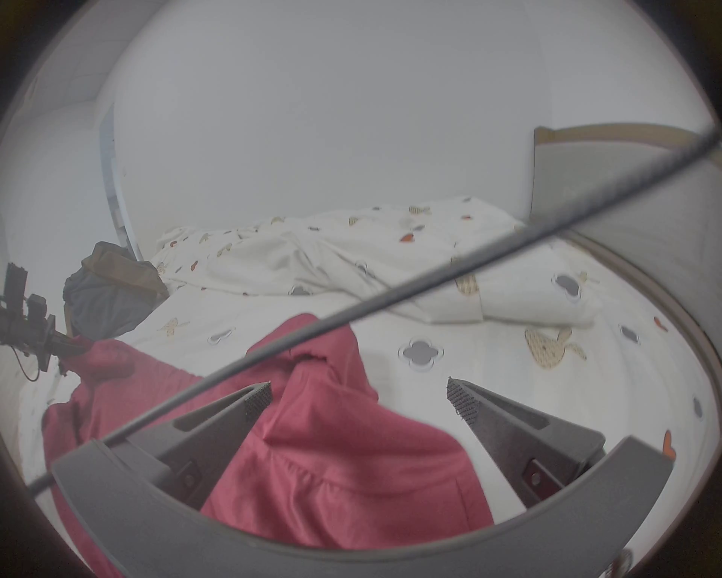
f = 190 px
### Need the closer of the spot at (284, 452) and the spot at (271, 149) to the camera.
spot at (284, 452)

### Any idea how far the spot at (379, 376) is from the spot at (358, 205)? Measure in cm.
74.9

### Between the spot at (478, 214) and the spot at (413, 193), what's the distance? Measure in cm.
35.1

